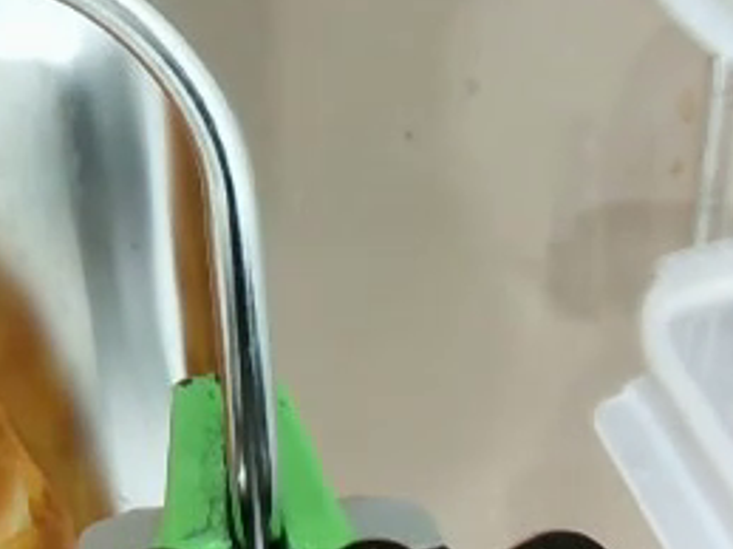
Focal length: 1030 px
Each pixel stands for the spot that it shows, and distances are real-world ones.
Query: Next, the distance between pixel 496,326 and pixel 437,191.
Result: Roughly 2.3 inches.
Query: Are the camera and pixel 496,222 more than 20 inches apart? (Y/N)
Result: N.
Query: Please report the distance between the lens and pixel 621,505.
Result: Roughly 16.3 inches.
